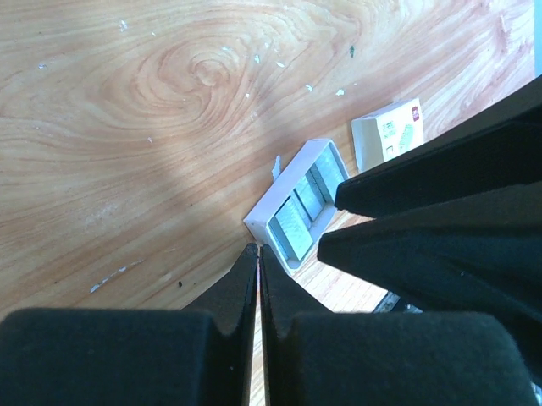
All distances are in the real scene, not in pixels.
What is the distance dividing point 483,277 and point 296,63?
11.9 cm

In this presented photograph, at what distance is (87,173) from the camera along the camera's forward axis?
10.6cm

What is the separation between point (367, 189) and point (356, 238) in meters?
0.029

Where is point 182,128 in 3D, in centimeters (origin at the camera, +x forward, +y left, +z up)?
(12.8, 3.1, 2.6)

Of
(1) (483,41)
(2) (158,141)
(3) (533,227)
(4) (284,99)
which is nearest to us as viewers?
(3) (533,227)

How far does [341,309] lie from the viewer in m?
0.209

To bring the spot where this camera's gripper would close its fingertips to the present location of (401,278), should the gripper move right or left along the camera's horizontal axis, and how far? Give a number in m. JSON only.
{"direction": "right", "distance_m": 0.046}

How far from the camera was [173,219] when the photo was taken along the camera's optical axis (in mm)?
128

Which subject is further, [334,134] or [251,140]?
[334,134]

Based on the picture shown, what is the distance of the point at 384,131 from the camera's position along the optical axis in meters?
0.197

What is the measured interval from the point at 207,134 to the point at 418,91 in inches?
7.40

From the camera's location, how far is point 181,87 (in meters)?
0.126

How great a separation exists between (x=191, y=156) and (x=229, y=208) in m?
0.027

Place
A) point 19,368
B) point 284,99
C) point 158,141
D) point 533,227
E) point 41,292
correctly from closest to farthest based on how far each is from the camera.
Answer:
point 19,368 < point 533,227 < point 41,292 < point 158,141 < point 284,99

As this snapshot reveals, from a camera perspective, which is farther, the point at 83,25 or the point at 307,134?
the point at 307,134

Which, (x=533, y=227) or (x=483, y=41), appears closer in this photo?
(x=533, y=227)

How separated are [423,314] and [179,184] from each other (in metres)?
0.106

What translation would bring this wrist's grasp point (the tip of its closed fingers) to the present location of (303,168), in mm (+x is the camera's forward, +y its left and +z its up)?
(11, -20, 35)

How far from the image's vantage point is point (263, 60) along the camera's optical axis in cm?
15.3

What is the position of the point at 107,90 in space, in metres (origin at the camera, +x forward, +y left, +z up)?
(0.108, 0.049, 0.034)

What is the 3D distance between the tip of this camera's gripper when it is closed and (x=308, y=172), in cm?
4.4

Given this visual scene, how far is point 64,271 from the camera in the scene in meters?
0.103

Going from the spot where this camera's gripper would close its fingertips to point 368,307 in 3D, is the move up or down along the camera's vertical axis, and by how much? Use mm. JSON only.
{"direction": "down", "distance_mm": 46}

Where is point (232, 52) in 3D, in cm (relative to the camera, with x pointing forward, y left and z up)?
(14.1, 1.5, 5.8)

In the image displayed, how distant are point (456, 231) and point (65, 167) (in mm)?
105

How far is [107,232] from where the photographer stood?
0.111m

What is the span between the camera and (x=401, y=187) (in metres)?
0.130
